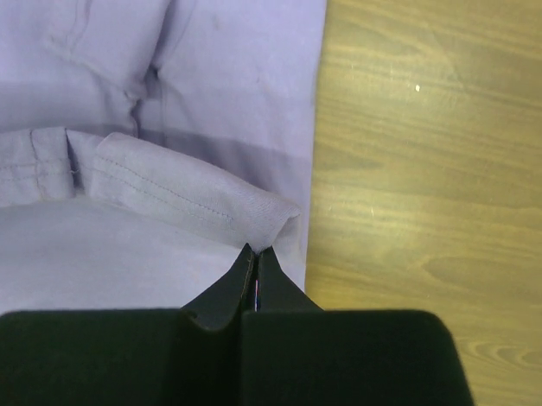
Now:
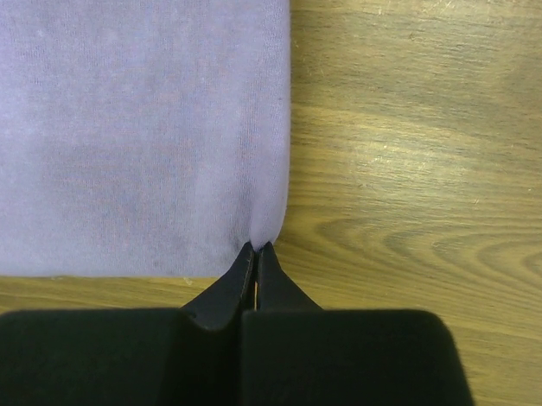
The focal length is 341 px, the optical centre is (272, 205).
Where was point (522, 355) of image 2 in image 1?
hidden
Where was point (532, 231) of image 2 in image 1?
hidden
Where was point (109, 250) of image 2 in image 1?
hidden
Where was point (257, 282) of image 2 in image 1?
on the gripper
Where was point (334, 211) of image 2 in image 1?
hidden
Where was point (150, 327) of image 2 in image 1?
on the gripper
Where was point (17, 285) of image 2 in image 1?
hidden
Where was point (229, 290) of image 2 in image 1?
on the gripper
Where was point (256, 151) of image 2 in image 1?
hidden
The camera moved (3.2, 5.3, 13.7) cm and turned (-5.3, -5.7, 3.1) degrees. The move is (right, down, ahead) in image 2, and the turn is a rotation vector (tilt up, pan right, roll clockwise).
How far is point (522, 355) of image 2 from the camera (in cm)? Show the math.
Match in image 1: hidden, so can't triangulate
Depth by eye ≈ 16.9 cm
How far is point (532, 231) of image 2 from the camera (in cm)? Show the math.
Match in image 1: hidden, so can't triangulate
Depth by eye ≈ 13.7 cm
